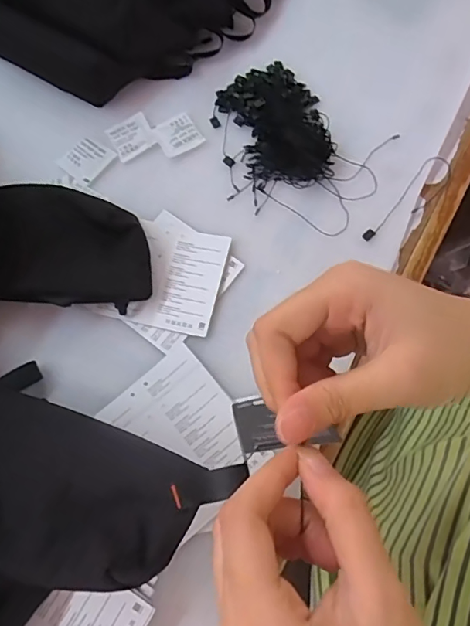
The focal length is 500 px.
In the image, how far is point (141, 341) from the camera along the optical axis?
40.3 cm

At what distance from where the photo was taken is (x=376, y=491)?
1.180ft

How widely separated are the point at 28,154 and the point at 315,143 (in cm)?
26.2

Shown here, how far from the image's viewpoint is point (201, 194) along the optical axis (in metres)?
0.440

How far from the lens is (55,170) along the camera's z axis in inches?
17.74

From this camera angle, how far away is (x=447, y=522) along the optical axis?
0.961 ft

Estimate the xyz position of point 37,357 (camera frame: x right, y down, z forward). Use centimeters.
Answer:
(-16.0, 3.6, 40.2)

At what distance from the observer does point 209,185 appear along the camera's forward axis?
44.2cm

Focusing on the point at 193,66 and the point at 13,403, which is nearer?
the point at 13,403

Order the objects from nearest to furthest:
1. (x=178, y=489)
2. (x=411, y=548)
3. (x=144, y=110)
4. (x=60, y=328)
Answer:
1. (x=178, y=489)
2. (x=411, y=548)
3. (x=60, y=328)
4. (x=144, y=110)

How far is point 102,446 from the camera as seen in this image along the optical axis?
0.937 ft

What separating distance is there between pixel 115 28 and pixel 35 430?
34.4 centimetres

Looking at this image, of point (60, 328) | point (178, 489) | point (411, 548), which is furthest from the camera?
point (60, 328)

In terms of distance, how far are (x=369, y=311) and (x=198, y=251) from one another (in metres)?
0.242

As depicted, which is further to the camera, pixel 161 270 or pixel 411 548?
pixel 161 270

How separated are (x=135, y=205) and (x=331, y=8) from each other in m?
0.274

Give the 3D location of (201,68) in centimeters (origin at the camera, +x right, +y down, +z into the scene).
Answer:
(-3.2, -23.6, 47.7)

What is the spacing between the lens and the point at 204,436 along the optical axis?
0.374 m

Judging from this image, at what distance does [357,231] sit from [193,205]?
0.144 m

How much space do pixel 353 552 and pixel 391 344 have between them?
8.0 cm

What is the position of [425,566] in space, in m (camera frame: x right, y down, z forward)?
(0.110, 0.146, 0.286)

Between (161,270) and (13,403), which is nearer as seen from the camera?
(13,403)

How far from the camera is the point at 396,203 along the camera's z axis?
16.84 inches
